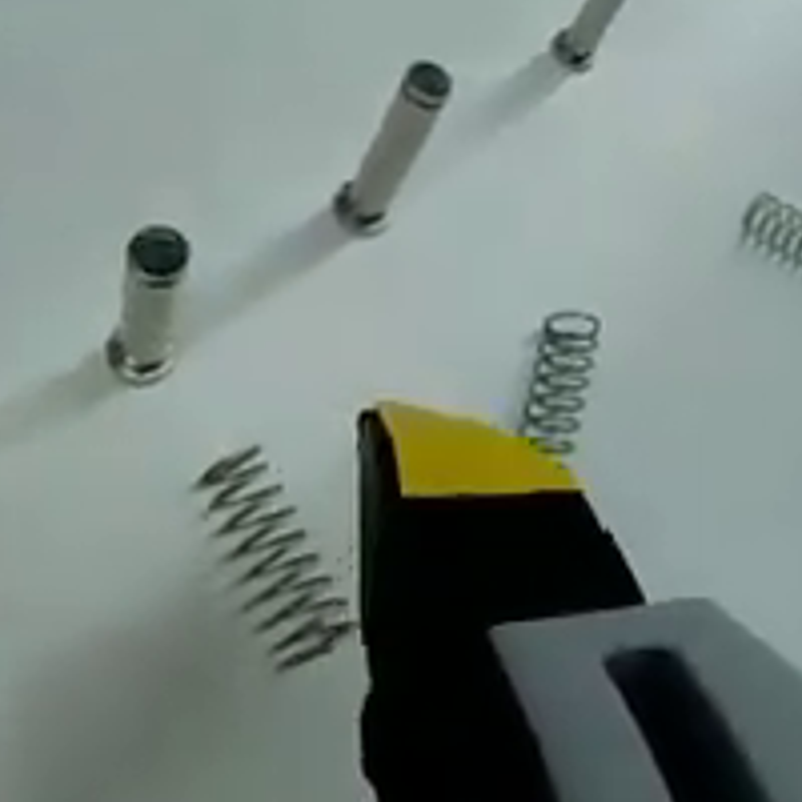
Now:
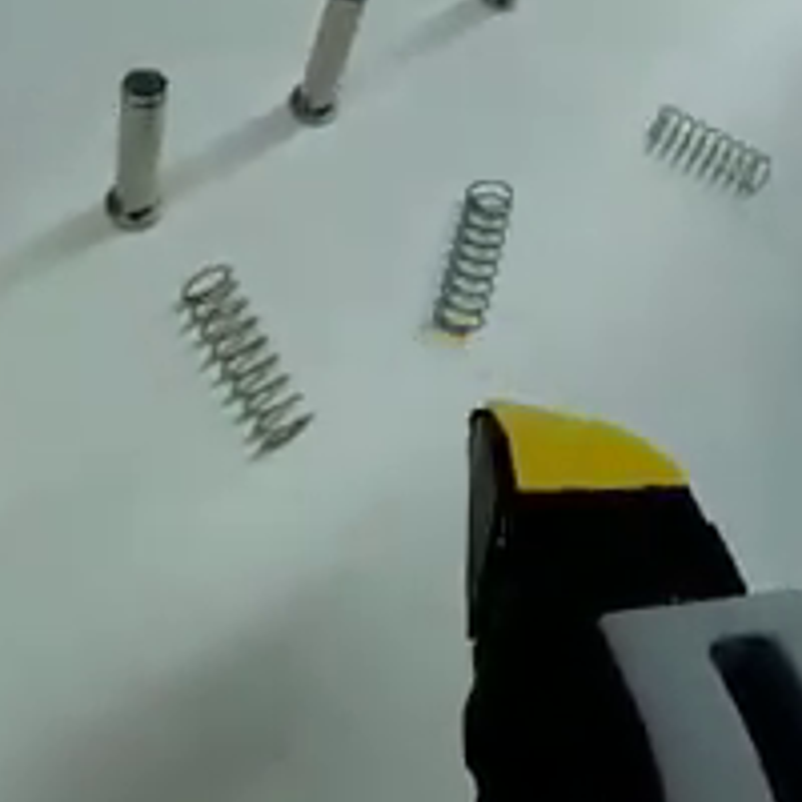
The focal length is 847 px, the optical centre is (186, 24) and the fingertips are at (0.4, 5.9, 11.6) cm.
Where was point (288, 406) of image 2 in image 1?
[323, 611]
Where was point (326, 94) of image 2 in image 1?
[380, 201]
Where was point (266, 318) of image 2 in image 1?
[299, 510]
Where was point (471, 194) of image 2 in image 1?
[549, 327]
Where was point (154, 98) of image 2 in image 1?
[166, 268]
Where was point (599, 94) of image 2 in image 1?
[687, 177]
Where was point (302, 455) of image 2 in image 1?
[336, 664]
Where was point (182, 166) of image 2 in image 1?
[202, 299]
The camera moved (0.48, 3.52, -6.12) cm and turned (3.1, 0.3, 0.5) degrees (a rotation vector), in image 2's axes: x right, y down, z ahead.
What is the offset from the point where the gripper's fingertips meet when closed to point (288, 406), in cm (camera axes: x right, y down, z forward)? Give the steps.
In image 1: (323, 611)
Lens distortion: too large to triangulate
Estimated depth ≈ 21.1 cm
Right of the camera ≈ 2.7 cm
Down from the camera ≈ 10.3 cm
Offset = (right, down, depth) − fingertips = (2.7, 10.3, 21.1) − (0.4, 5.9, 11.6) = (2.3, 4.4, 9.5) cm
Between the fingers? no
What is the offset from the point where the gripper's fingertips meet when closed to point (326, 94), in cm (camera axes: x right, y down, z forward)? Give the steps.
In image 1: (380, 201)
Lens distortion: small
With the camera's turn undone = (380, 201) rotated by (-3.1, -0.3, -0.5) degrees = (380, 247)
Disparity in y = 247 − 94 = 153 px
Pixels from centre = 247 − 24 = 223 px
Depth = (focal length × move down − pixels from centre × move ahead) / disparity = (847 × 3.52 − 223 × (-6.12)) / 153 = (2981.44 − (-1364.76)) / 153 = 4346.2 / 153 = 28.4 cm
Right of the camera = (x − centre x) × depth / focal length = (326 − 186) × 28.4 / 847 = 4.7 cm
Down from the camera = (y − centre y) × depth / focal length = (94 − 24) × 28.4 / 847 = 2.3 cm
Offset = (right, down, depth) − fingertips = (4.7, 2.3, 28.4) − (0.4, 5.9, 11.6) = (4.3, -3.6, 16.8) cm
Between the fingers? no
